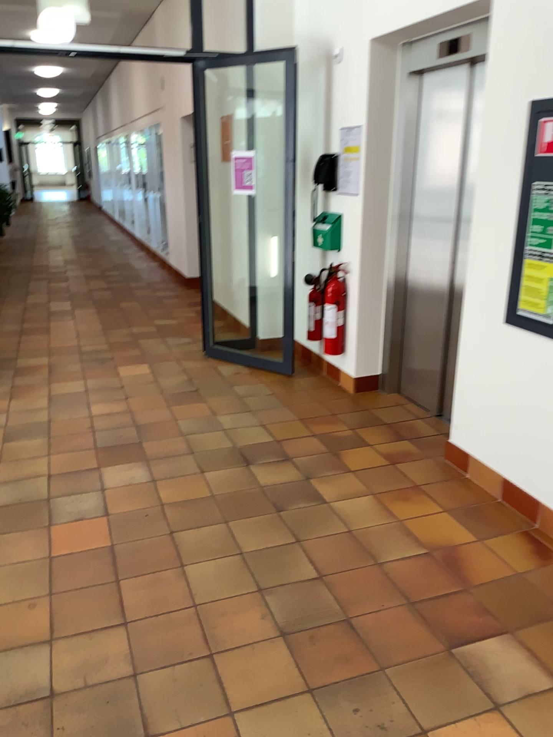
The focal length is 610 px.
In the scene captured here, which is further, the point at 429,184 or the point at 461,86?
the point at 429,184

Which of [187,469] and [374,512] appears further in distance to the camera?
[187,469]

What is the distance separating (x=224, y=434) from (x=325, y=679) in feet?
6.15

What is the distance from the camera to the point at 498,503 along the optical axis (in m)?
2.92

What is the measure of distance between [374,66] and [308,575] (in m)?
3.02

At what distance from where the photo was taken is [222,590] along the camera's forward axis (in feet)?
7.63

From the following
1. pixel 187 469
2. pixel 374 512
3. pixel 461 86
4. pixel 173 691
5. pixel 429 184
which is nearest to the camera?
pixel 173 691

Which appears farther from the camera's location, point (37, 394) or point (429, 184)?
point (37, 394)

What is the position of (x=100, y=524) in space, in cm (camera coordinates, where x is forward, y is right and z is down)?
(274, -78, 73)

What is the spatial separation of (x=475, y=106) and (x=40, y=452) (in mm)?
3100

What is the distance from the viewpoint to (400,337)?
4.25 meters

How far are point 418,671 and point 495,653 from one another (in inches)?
11.3

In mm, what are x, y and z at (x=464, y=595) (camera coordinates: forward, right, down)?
(2307, 710, 888)

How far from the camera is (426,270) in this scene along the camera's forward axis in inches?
157

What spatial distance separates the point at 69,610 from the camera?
2213mm

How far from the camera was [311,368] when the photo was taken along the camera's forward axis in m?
4.76

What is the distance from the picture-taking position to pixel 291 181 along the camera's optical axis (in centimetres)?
429

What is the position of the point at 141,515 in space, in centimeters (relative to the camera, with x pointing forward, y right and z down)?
(281, -62, 71)

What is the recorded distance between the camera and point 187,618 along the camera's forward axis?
2.18 m

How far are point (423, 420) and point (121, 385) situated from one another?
2120mm

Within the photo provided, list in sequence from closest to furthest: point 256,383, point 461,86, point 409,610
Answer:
point 409,610, point 461,86, point 256,383

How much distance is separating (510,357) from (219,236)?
2734mm

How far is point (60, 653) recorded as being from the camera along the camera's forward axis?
203 centimetres
